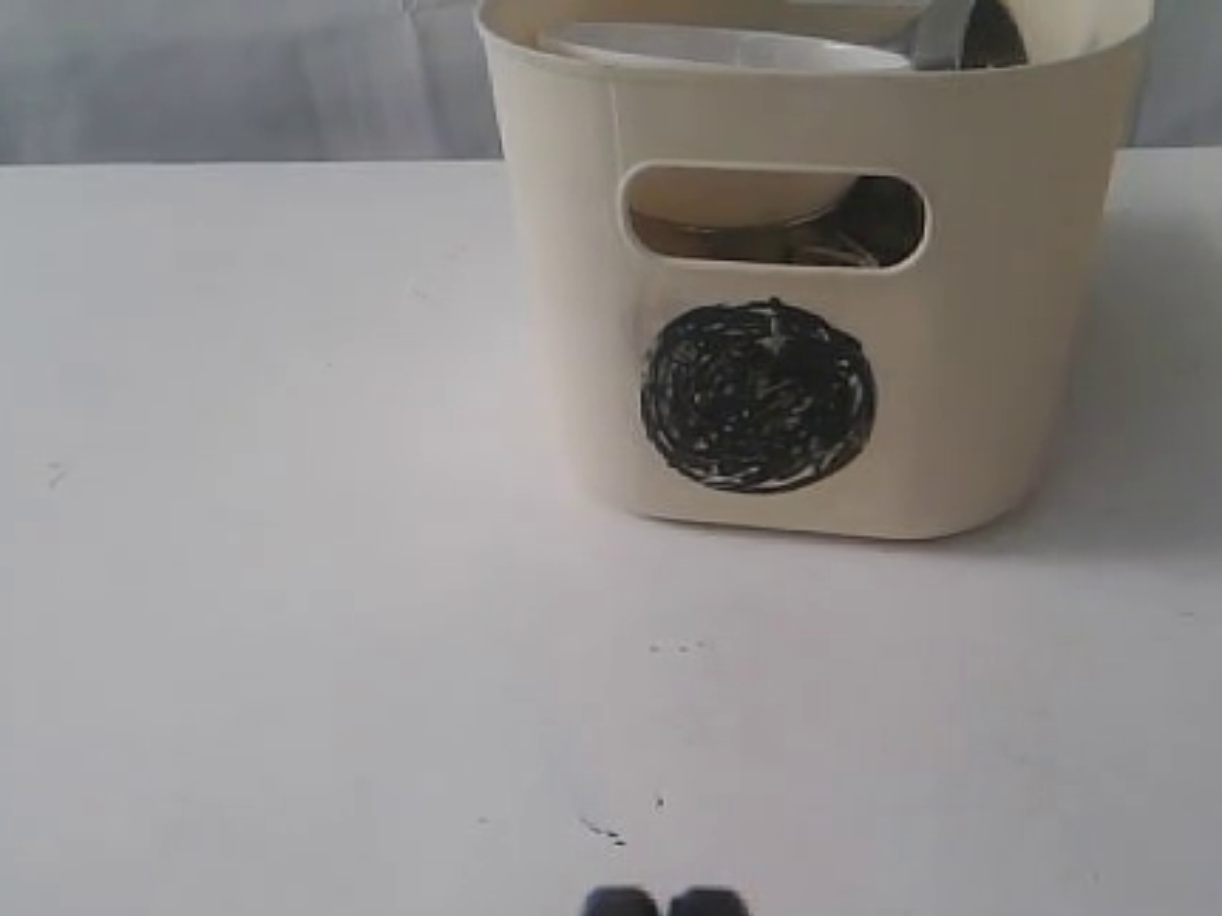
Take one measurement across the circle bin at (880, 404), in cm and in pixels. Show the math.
Real size ≈ 15.1 cm
Edges: (528, 269), (1087, 269)
Apparent size = 1087 - 528 = 559 px
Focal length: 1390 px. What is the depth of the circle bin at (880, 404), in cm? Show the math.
Depth = focal length * real size / apparent size = 1390 * 15.1 / 559 = 37.5 cm
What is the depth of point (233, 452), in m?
0.483
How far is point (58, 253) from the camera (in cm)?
62.5
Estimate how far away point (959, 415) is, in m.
0.386
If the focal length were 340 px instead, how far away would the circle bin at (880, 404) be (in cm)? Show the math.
Depth = focal length * real size / apparent size = 340 * 15.1 / 559 = 9.2 cm
